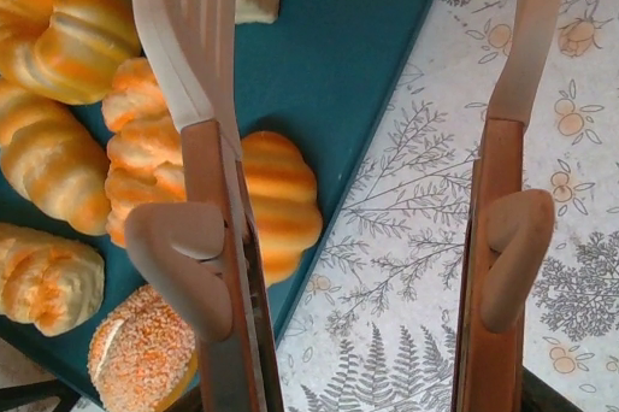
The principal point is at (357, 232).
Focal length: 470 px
**Question:** Along the camera's axes (x forward, y left, z up), how many cm is the bread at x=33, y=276 from the gripper's fingertips in x, in y, and in z? Make each value positive if it lies on that axis's positive side of the fingertips.
**Answer:** 20.0, 20.8, 0.4

